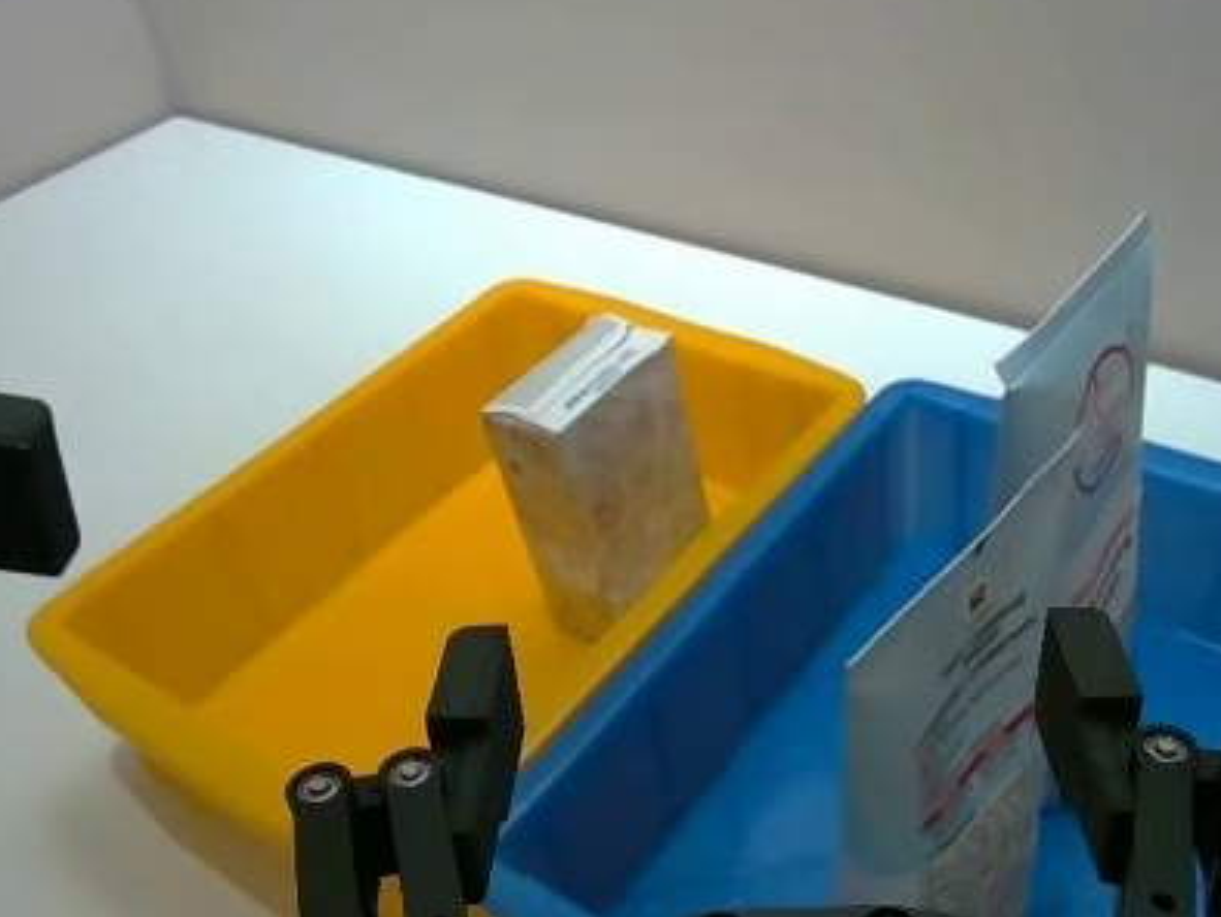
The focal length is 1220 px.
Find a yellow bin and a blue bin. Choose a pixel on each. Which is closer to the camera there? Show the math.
Yellow bin: at (261, 639), depth: about 45.7 cm
Blue bin: at (686, 800), depth: about 38.0 cm
Compare the depths: 38.0 < 45.7
Answer: blue bin
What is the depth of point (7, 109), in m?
0.795
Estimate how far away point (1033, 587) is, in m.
0.241
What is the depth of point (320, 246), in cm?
69.3
